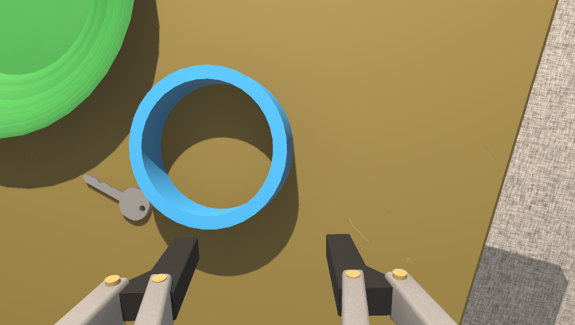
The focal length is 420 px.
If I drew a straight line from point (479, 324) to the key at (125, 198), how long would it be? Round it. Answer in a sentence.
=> I'd say 111cm.
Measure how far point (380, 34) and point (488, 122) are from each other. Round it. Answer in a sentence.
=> That's roughly 8cm.
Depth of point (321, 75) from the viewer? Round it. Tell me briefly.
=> Maybe 24cm.
